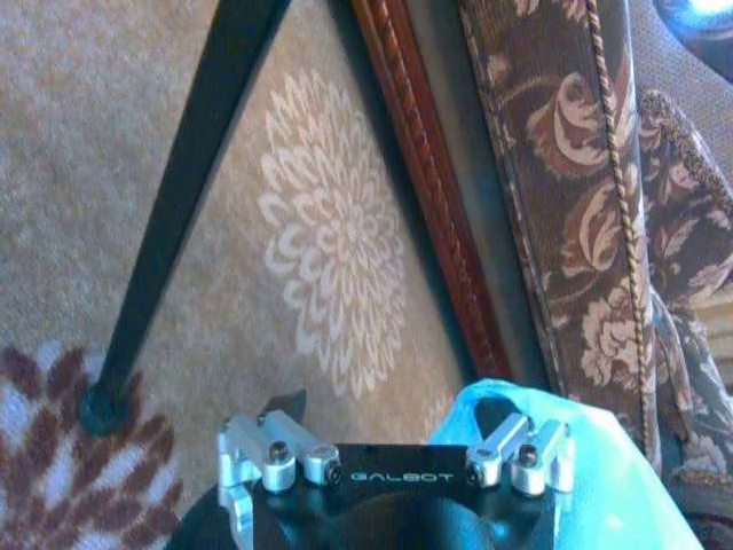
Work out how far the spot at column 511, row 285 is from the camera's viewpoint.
81.0 centimeters
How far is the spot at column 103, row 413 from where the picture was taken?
29.5 centimeters
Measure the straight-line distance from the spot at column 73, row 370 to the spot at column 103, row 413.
3.3 centimeters
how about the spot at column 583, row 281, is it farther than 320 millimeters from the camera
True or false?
true
